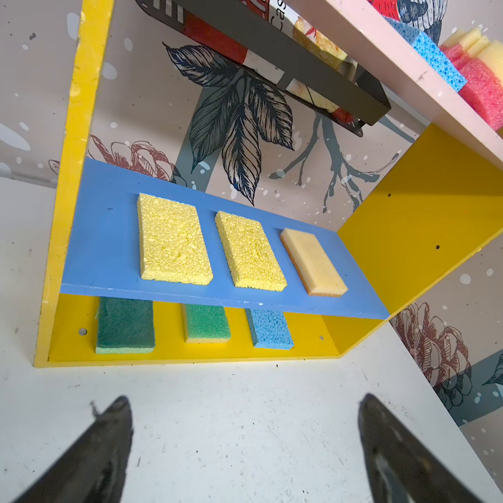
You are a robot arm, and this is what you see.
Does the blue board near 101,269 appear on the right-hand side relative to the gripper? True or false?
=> false
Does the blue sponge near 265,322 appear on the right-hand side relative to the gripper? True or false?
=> true
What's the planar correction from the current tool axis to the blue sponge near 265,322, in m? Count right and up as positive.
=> 0.040, -0.251
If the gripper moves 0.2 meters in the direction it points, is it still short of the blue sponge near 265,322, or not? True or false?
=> true
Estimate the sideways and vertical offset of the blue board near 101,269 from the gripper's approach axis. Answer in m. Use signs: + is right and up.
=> -0.137, -0.054
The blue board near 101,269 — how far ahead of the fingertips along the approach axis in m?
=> 0.172
